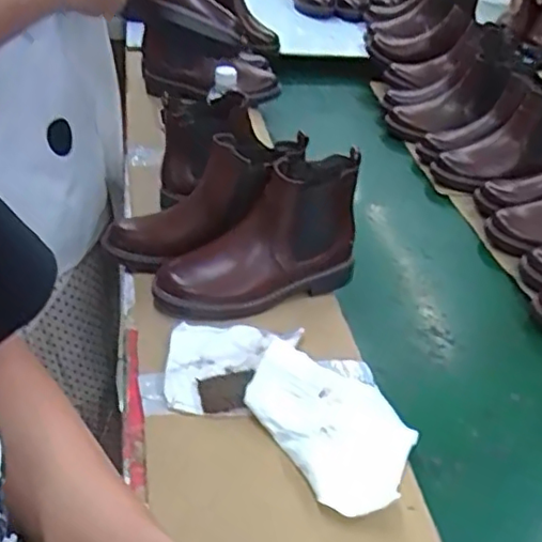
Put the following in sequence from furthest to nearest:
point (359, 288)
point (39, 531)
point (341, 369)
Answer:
point (359, 288)
point (341, 369)
point (39, 531)

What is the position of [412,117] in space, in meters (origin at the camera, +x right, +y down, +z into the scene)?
(0.267, -0.291, 1.265)

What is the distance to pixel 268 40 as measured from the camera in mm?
1512

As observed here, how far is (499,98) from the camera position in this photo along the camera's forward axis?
3.756 ft

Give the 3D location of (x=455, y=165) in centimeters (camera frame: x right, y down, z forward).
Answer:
(30.6, -17.4, 110.2)

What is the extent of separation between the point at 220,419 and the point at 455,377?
29.6 centimetres

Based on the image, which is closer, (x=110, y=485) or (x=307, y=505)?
(x=110, y=485)

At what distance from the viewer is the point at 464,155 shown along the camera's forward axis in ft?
3.58

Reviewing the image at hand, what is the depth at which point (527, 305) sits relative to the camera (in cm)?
87.4

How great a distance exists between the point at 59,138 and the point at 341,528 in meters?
0.61

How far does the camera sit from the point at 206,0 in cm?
80.7

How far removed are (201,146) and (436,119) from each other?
1.740 feet

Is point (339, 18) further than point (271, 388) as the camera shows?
Yes

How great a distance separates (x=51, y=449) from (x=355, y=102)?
1.19 meters

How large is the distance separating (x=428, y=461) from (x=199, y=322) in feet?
0.95

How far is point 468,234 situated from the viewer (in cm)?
102.9

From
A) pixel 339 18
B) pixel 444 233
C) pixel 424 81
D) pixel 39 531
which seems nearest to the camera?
pixel 39 531

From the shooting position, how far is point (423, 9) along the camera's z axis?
1.54 metres

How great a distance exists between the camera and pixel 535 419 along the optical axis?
710 millimetres

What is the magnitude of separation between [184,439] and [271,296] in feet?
0.69

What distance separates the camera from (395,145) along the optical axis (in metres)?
1.26

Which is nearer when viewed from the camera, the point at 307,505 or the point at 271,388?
the point at 307,505

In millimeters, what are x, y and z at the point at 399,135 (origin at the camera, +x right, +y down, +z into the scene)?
(244, -258, 1270)
